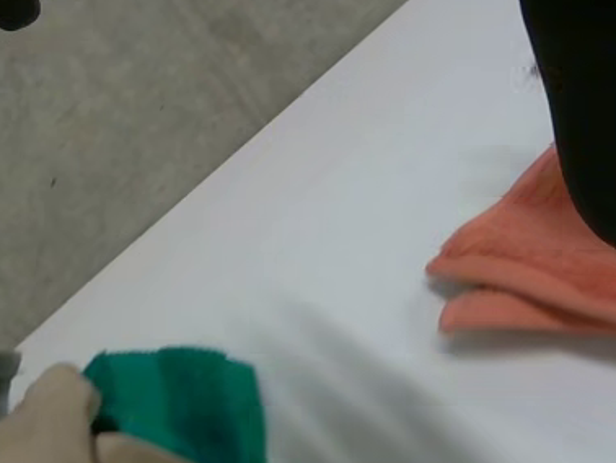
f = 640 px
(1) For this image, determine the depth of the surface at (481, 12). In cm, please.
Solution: The surface at (481, 12) sits about 59.3cm away.
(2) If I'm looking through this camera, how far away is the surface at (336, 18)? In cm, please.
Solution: I'd say 70.0cm.
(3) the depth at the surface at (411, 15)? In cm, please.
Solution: The camera is 68.8cm from the surface at (411, 15).
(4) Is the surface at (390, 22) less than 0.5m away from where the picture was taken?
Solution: No.
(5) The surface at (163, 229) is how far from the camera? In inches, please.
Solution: Roughly 25.0in.
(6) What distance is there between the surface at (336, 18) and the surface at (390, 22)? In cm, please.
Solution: Estimated: 6.2cm.
